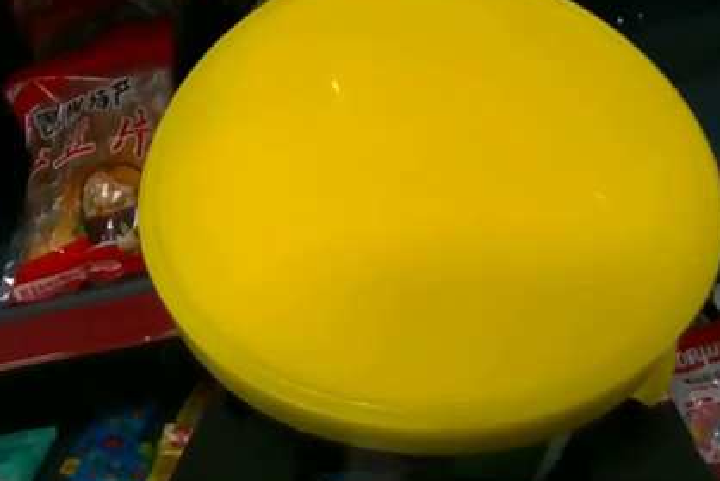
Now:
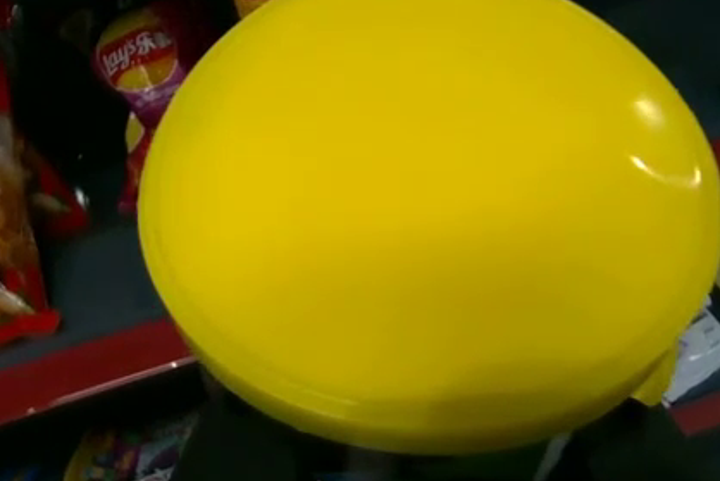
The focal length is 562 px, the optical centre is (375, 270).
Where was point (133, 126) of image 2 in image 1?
hidden
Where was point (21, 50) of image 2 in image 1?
[187, 12]
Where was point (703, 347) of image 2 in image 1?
out of view
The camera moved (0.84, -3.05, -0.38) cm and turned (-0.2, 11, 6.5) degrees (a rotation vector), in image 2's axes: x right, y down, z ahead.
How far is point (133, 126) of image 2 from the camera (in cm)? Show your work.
Same point in image 1: hidden, so can't triangulate
Depth ≈ 54.5 cm
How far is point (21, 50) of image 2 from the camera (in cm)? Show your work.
Same point in image 1: (187, 12)
Lens distortion: small
With the camera's turn undone = (187, 12) rotated by (0.2, -11, -6.5) degrees = (25, 17)
Shift in y = 17 − 50 = -33 px
Pixels from centre = 17 − 270 = -253 px
Depth = (focal length × move down − pixels from centre × move ahead) ÷ shift = (562 × (-3.05) − (-253) × (-0.38)) ÷ (-33) = (-1714.1 − 96.14) ÷ (-33) = -1810.24 ÷ (-33) = 54.9 cm
